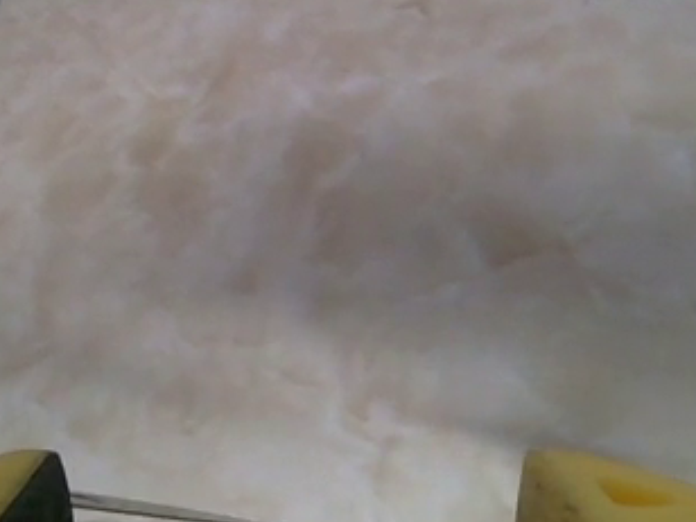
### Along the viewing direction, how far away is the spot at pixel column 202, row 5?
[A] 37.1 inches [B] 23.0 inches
B

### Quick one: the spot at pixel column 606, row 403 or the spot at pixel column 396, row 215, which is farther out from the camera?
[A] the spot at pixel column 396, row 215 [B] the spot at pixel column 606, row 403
A

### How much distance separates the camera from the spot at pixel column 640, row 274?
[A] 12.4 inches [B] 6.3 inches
A

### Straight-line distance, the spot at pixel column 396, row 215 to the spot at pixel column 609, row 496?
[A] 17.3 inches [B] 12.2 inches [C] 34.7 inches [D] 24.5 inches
B

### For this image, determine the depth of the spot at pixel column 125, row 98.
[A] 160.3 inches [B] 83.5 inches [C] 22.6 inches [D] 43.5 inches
C

